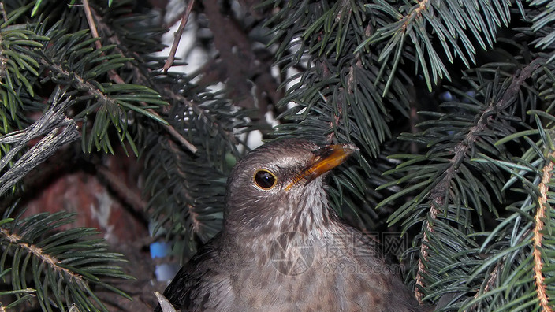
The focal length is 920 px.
From the viewpoint of this photo, the adult brown bird seen at (x=288, y=276) is 388 millimetres away.
Taking the point at (x=538, y=214) as the reference, the point at (x=342, y=145) is farther away by 79 millimetres.
The spruce branch seen at (x=463, y=157) and the adult brown bird seen at (x=288, y=276) are 99 millimetres apart.
The z-distance from the camera to the spruce branch seen at (x=463, y=157) is 329 millimetres.
The point at (x=538, y=214) and the point at (x=342, y=145) are 102 millimetres apart.
Along the camera's viewing axis, the point at (x=551, y=235) is 266 millimetres out.
Measured from the camera, the point at (x=445, y=240) is 337 millimetres away.
A straight line from the point at (x=445, y=240) to the point at (x=551, y=235) would be 74 millimetres long.
